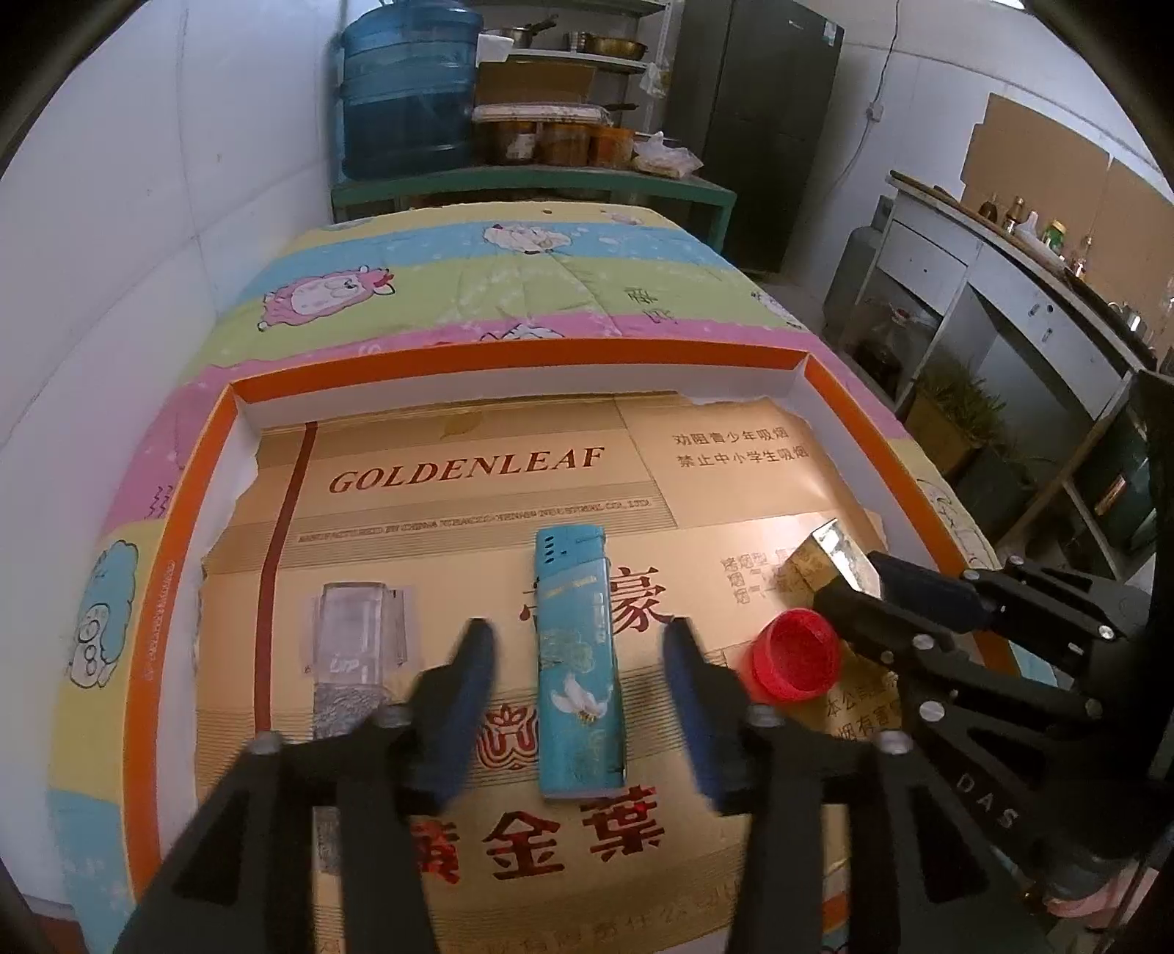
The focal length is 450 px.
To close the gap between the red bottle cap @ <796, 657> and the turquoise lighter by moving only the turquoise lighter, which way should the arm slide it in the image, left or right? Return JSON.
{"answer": "right"}
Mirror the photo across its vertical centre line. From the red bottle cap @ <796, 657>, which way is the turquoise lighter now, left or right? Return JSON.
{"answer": "right"}
